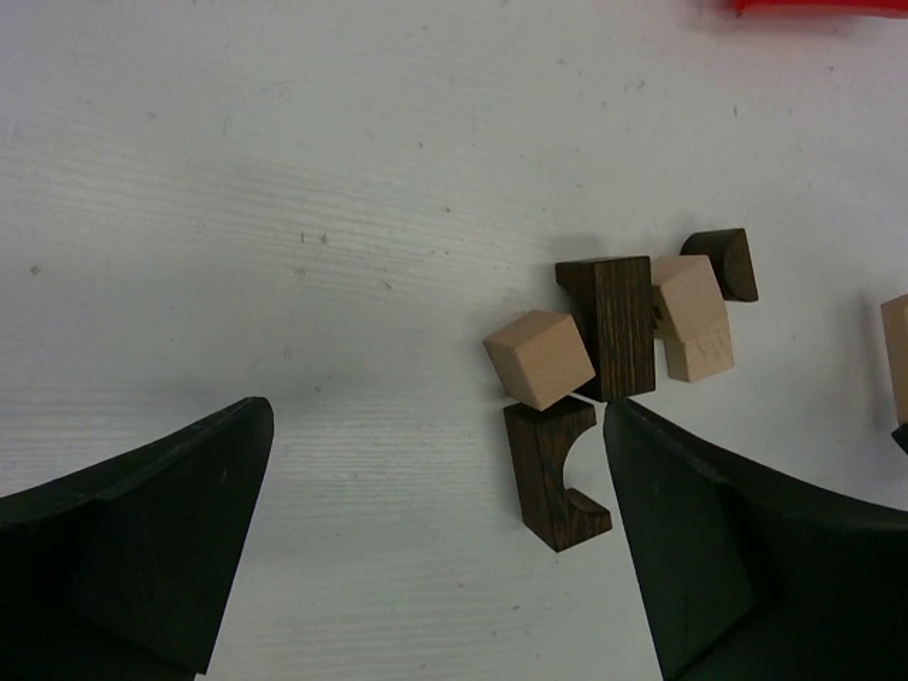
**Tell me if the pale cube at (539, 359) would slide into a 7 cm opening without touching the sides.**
yes

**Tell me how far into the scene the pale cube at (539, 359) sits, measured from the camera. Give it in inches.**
8.7 in

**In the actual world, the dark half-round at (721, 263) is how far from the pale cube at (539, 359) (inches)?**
4.1 in

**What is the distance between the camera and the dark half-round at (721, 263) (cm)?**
25.4 cm

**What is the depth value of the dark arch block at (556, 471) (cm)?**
23.1 cm

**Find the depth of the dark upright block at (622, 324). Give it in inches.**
9.2 in

